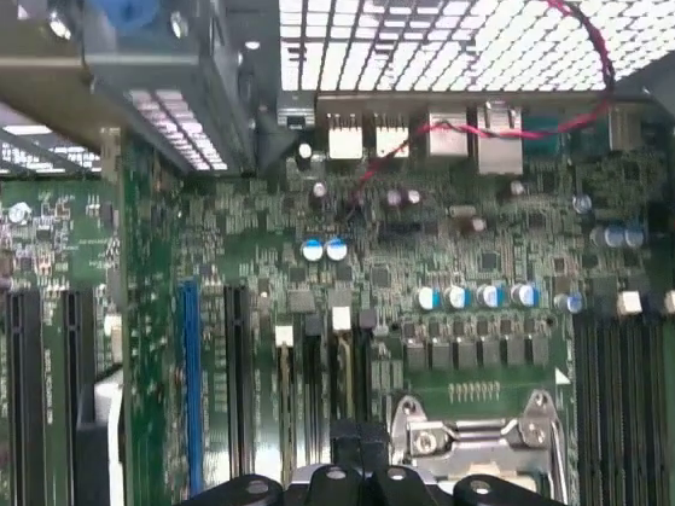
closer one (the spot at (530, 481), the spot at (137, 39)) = spot at (137, 39)
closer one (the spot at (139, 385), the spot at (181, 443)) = spot at (139, 385)
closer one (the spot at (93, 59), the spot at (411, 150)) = spot at (93, 59)
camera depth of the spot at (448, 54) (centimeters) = 13
